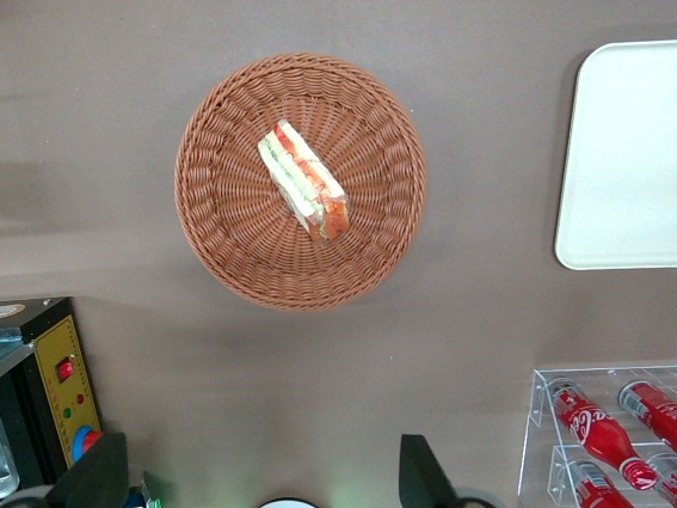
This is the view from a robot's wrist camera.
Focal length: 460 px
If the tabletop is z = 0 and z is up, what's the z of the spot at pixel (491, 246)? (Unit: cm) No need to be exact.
0
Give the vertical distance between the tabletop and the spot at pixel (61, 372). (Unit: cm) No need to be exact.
7
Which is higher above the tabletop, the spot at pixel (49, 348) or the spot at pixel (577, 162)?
spot at pixel (49, 348)
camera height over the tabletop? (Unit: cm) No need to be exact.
60
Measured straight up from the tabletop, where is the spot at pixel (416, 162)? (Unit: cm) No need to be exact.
5
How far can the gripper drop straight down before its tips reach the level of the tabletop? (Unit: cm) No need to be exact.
46
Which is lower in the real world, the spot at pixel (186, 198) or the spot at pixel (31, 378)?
spot at pixel (186, 198)
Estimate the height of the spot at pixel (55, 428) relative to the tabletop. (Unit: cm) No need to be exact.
11
